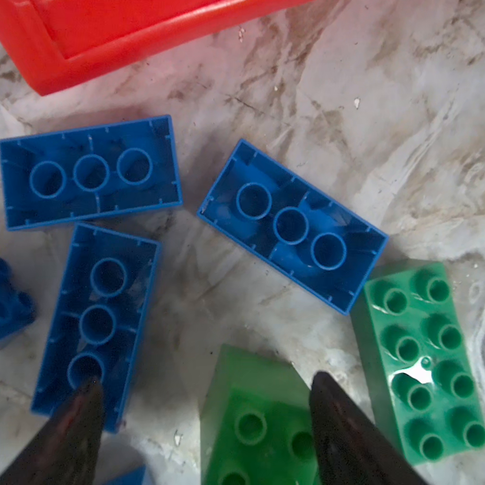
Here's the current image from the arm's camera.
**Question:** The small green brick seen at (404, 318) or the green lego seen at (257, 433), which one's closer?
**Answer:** the green lego

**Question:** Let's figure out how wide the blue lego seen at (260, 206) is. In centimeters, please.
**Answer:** 3.2 cm

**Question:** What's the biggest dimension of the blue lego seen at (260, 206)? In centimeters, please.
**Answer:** 6.5 cm

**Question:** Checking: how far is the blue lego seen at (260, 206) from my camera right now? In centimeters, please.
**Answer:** 12.4 cm

